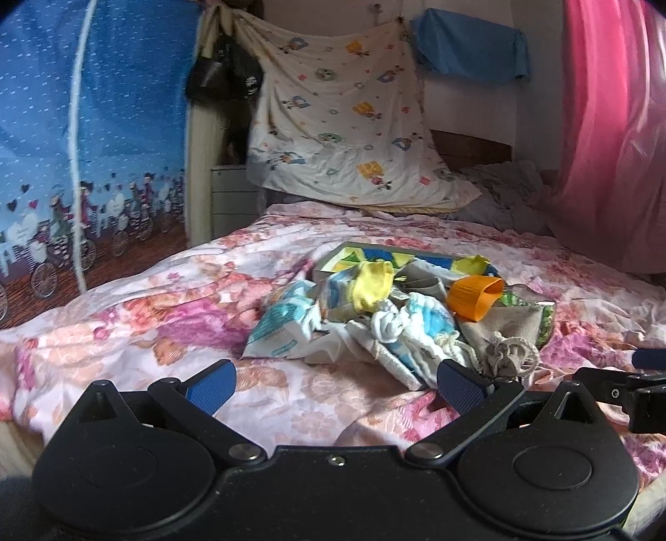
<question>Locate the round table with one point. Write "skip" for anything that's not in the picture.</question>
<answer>skip</answer>
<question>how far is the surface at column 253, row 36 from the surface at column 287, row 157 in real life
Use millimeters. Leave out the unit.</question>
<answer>900</answer>
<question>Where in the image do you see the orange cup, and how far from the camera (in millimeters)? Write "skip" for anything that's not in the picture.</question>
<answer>column 475, row 298, 334 mm</answer>
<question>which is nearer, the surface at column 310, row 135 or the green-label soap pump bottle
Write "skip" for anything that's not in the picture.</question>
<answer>skip</answer>
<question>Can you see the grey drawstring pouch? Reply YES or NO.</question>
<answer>YES</answer>
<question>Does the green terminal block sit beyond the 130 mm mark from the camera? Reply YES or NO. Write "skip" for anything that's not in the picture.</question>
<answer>skip</answer>
